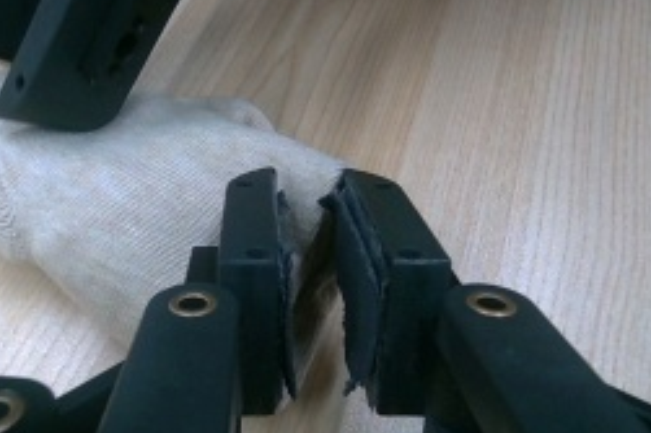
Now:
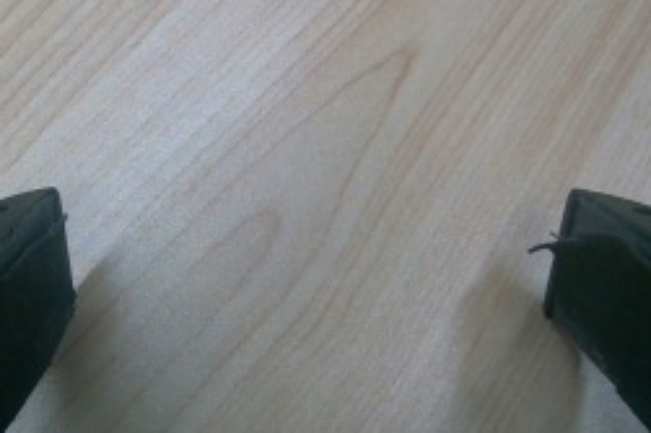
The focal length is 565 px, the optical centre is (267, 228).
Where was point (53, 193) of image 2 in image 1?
on the gripper
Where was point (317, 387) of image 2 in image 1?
out of view
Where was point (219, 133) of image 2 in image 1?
out of view
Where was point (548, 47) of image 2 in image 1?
out of view
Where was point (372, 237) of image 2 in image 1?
out of view
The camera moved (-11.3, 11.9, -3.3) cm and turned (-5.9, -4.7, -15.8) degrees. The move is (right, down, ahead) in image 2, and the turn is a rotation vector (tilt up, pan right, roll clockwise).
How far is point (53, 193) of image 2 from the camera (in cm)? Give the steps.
Match in image 1: it moves with the camera, so can't triangulate
Estimated depth ≈ 8.8 cm
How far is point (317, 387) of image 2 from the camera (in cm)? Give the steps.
Match in image 1: out of view, so can't triangulate
Estimated depth ≈ 9.4 cm
